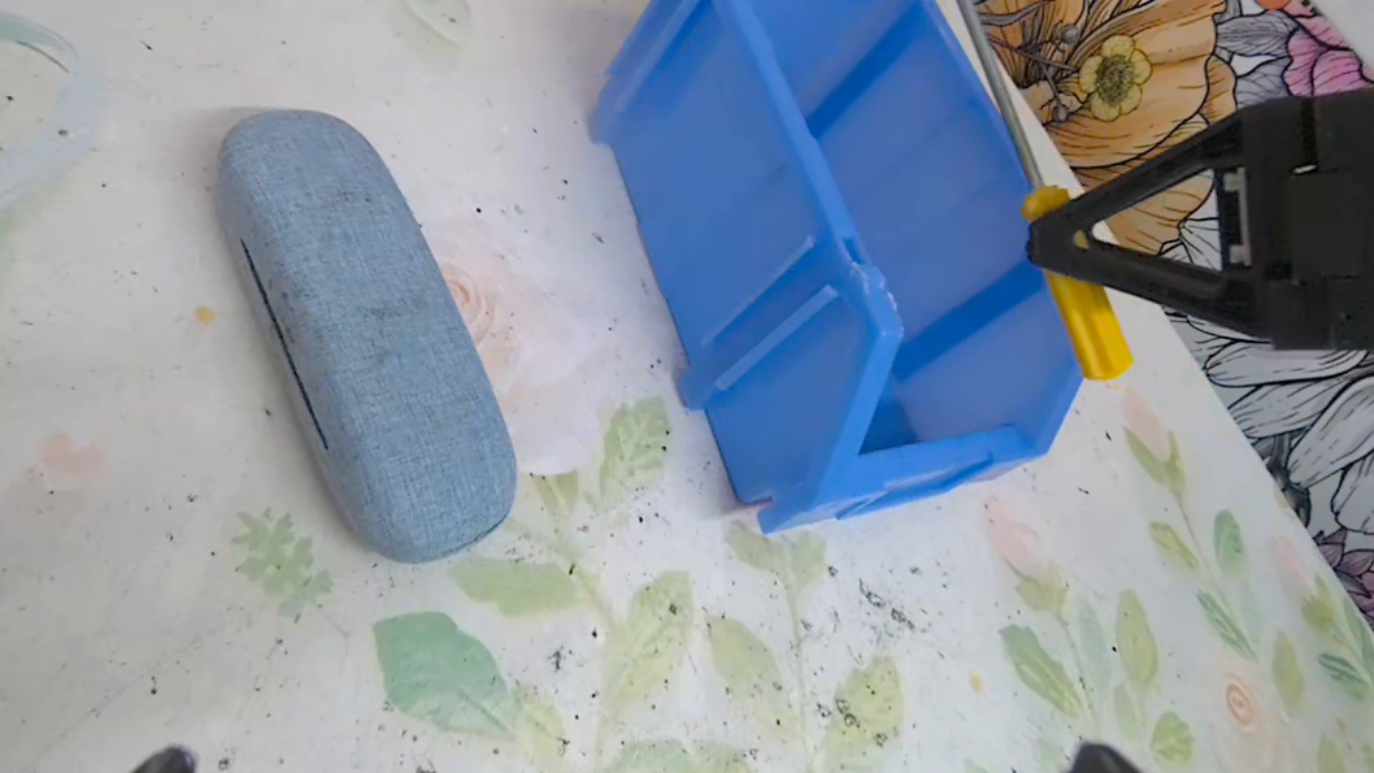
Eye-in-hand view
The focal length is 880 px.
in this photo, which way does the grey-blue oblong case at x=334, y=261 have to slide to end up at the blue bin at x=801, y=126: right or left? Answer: right
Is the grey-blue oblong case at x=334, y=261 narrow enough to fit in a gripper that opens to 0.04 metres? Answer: nope
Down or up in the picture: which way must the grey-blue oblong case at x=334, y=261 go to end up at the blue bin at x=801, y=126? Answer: up
